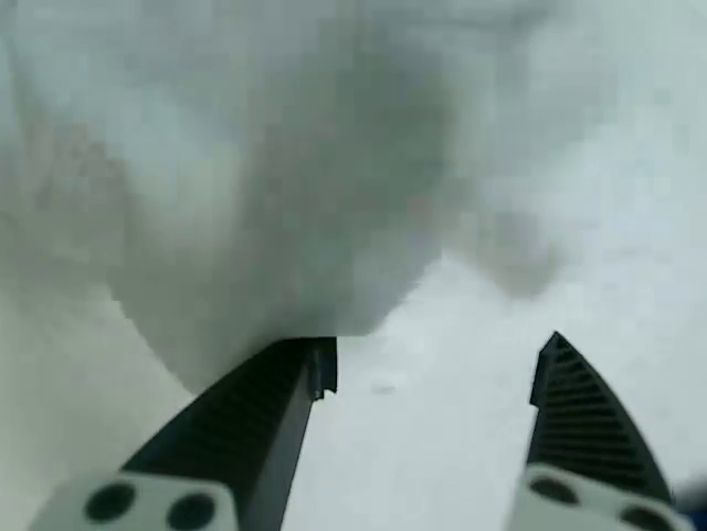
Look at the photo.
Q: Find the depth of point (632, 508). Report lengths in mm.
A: 73 mm
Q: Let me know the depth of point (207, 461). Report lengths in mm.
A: 85 mm
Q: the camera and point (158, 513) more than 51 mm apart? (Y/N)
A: Y
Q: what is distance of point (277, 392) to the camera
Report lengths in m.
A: 0.104 m
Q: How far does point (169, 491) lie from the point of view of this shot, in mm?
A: 74 mm
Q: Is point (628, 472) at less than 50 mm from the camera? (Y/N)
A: N
